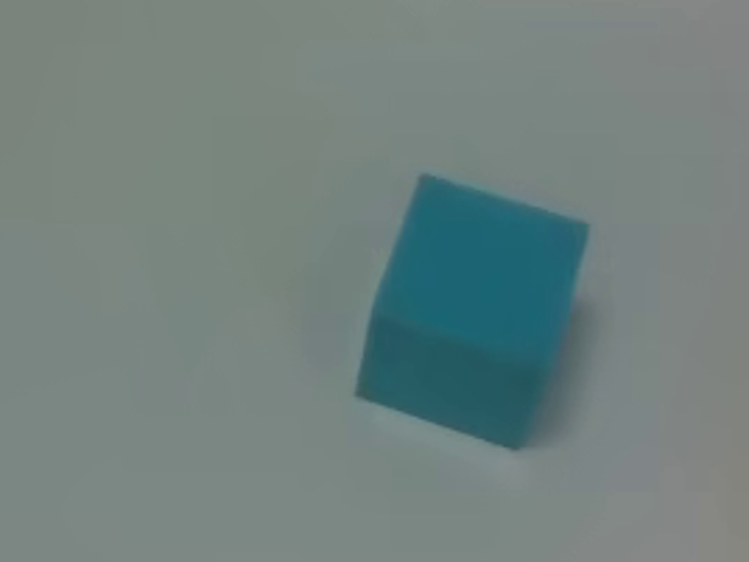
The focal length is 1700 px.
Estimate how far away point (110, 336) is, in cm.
44.3
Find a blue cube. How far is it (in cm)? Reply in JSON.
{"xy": [470, 303], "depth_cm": 39.9}
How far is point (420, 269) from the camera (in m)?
0.405
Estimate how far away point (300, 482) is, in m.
0.417
